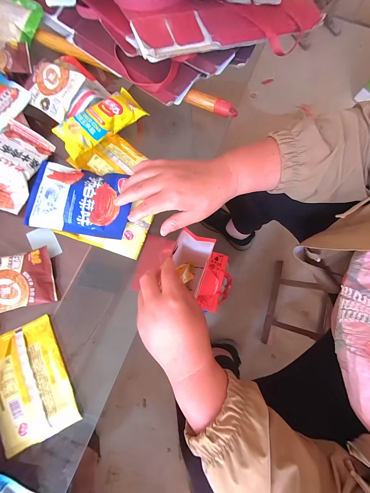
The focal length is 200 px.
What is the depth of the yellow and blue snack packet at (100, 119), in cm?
35.2
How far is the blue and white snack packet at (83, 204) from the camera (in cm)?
33.4
